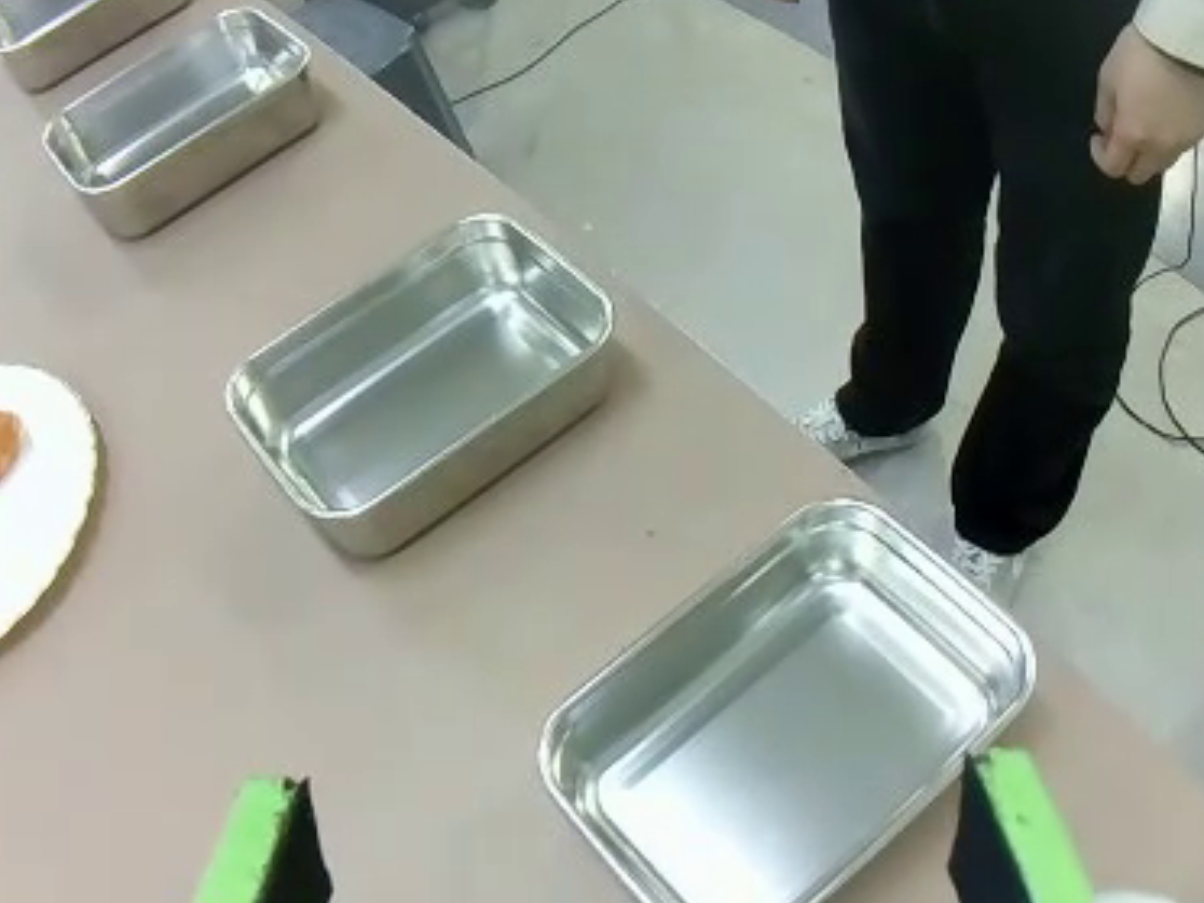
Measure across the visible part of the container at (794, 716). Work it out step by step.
Actual size ≈ 13.0 cm
Edge pixels: (687, 603), (891, 833)
Size in the image = √((891 − 687)² + (833 − 603)²) = 307 px
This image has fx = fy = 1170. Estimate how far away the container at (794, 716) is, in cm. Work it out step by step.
Depth = focal length × actual size ÷ size in the image = 1170 × 13.0 ÷ 307 = 49.5 cm
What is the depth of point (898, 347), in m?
1.434
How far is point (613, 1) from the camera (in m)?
2.391
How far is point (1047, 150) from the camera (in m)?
0.910
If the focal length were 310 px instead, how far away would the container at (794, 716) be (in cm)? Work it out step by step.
Depth = focal length × actual size ÷ size in the image = 310 × 13.0 ÷ 307 = 13.1 cm
